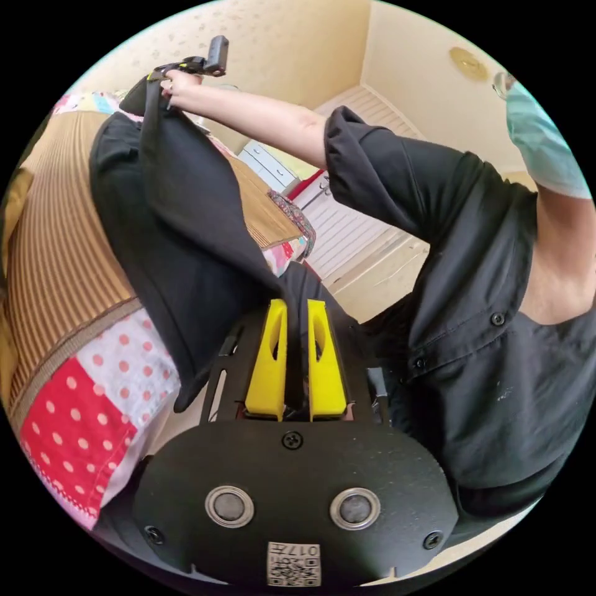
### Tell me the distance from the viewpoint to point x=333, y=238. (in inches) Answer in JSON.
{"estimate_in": 133.8}

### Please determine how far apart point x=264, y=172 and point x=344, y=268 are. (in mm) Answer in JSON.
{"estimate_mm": 2455}

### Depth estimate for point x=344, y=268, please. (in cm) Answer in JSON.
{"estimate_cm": 366.5}

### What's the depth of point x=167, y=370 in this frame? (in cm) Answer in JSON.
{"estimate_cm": 18.6}

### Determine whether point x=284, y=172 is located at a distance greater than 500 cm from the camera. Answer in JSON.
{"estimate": false}

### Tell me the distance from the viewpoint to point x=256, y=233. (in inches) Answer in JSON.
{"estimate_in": 24.9}

